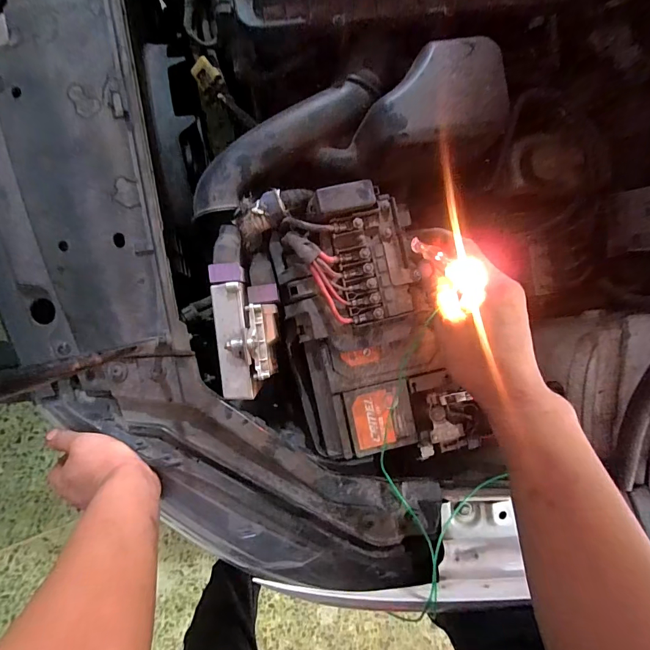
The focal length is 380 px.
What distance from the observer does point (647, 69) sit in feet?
1.594

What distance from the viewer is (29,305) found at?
1.420ft

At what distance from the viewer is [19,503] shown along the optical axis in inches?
41.52

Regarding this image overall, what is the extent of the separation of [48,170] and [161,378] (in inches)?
9.81

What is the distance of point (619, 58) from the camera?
43.7 cm

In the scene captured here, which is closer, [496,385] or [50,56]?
[496,385]

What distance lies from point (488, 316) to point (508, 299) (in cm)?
2.0

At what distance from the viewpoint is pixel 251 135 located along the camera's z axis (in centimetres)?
42.1

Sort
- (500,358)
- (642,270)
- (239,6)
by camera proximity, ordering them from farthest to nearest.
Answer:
(642,270)
(239,6)
(500,358)

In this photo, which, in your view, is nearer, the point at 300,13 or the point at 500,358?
the point at 500,358

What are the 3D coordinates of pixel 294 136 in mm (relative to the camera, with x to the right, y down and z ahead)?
(-34, -210, 428)

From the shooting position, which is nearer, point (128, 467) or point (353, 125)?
point (128, 467)

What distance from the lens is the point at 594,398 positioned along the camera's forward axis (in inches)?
17.43

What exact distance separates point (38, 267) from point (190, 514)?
0.321 m

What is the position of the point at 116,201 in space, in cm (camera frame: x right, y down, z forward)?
(-21.9, -12.9, 40.4)

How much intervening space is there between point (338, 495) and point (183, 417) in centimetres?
19.5

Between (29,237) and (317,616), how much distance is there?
1.286 meters

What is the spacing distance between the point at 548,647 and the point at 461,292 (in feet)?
0.816

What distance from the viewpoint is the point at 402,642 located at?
48.07 inches

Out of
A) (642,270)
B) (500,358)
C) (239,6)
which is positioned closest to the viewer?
(500,358)

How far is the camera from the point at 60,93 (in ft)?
1.301

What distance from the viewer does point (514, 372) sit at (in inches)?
11.03

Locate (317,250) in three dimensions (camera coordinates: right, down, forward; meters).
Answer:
(-0.008, -0.076, 0.396)
